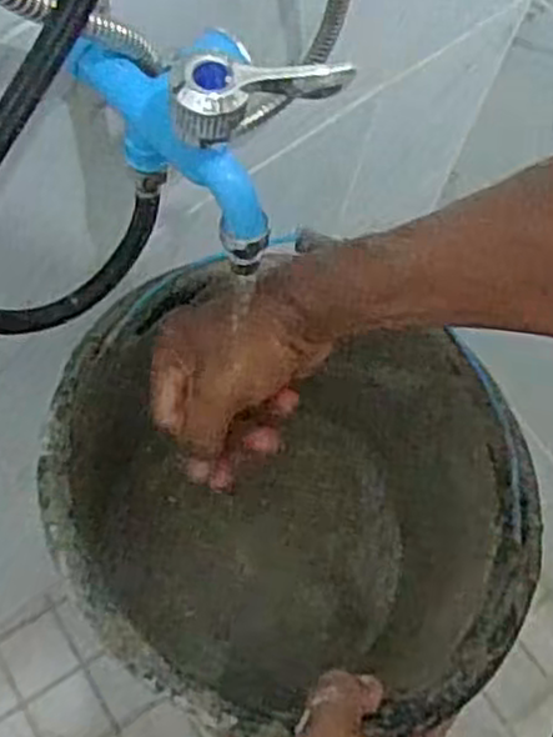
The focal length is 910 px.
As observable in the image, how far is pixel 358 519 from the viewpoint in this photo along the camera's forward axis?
63.9 centimetres

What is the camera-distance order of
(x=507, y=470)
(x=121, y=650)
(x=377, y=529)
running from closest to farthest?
1. (x=121, y=650)
2. (x=507, y=470)
3. (x=377, y=529)

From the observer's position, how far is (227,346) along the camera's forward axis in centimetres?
47.4

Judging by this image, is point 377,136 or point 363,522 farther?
point 377,136

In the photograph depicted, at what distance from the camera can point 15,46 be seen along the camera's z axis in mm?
375

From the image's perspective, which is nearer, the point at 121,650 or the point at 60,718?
the point at 121,650

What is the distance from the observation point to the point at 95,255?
0.548m

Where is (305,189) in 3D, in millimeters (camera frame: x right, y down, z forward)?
(26, -166, 831)

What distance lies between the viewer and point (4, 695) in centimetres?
103.6

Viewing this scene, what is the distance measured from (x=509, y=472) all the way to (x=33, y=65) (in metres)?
0.348

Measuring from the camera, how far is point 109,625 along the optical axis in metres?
0.445

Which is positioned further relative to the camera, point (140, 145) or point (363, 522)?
point (363, 522)

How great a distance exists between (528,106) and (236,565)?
0.470 m

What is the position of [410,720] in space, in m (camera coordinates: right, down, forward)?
(0.061, 0.163, 0.465)

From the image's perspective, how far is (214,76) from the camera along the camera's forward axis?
0.335 m

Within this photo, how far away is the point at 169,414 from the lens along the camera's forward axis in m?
0.509

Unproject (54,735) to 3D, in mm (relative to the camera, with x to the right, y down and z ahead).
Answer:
(-243, 391, 1030)

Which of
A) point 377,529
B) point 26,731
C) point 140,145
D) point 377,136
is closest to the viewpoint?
point 140,145

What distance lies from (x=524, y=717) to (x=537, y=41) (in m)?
0.767

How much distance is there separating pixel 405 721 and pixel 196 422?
0.561ft

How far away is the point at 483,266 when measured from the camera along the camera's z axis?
0.417 metres

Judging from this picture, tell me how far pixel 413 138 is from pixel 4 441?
442 mm

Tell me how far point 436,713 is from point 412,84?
498 millimetres
